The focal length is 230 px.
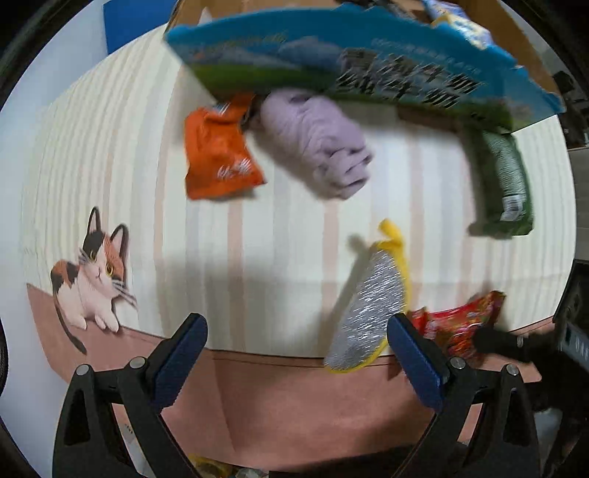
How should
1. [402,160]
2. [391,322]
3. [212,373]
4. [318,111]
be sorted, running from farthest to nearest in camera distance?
[212,373] > [402,160] > [318,111] > [391,322]

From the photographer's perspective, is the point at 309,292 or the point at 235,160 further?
the point at 309,292

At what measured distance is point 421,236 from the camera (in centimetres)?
15.9

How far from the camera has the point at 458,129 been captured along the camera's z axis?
148 mm

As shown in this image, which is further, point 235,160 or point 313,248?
point 313,248

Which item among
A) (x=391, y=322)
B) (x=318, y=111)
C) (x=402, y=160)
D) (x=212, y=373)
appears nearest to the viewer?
(x=391, y=322)

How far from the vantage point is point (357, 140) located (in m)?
0.140

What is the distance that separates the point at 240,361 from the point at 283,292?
7.9cm

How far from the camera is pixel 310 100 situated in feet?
0.415

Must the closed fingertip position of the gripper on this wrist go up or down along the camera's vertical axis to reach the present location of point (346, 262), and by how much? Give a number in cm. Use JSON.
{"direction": "up", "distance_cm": 2.5}

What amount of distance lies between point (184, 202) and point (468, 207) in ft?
0.806

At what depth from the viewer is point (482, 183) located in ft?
0.495

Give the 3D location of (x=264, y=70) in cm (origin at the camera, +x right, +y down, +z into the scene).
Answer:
(-2.2, -12.7, 12.3)

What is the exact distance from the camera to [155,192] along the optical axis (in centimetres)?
17.6

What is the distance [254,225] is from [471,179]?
0.643ft

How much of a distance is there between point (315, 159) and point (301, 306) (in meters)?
0.109

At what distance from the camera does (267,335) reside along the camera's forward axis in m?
0.175

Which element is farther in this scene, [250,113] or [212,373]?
[212,373]

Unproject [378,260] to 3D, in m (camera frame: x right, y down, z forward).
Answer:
(0.057, 0.008, 0.149)

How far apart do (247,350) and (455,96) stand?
0.920ft

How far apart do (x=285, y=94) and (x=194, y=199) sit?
0.110m

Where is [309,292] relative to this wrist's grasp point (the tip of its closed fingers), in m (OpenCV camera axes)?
(0.010, -0.002, 0.039)

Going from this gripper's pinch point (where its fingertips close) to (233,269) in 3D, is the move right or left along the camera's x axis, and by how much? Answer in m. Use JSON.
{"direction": "left", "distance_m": 0.048}

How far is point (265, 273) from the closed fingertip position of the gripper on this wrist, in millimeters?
49

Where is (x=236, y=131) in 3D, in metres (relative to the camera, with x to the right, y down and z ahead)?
(-0.044, -0.087, 0.148)

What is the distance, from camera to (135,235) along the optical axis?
0.593 feet

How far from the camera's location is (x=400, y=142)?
0.154 meters
